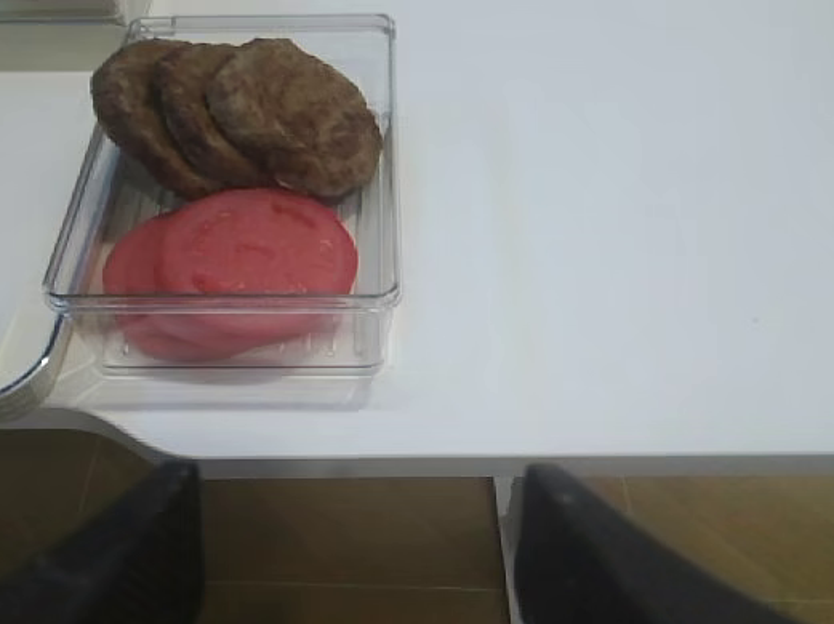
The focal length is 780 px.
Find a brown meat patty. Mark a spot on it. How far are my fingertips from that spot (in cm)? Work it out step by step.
Where the fingertips would meet: at (360, 520), depth ≈ 12.2 cm
Brown meat patty: at (285, 108), depth ≈ 36.0 cm
Forward = object depth − fingertip depth = 36.0 − 12.2 = 23.8 cm
Right of the fingertips ≈ -3.5 cm
Down from the fingertips ≈ -14.1 cm
Total distance = √(forward² + right² + down²) = √(23.8² + (-3.5)² + (-14.1)²) = 27.9 cm
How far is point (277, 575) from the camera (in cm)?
111.6
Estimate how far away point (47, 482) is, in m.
1.202
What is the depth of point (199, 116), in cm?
34.1
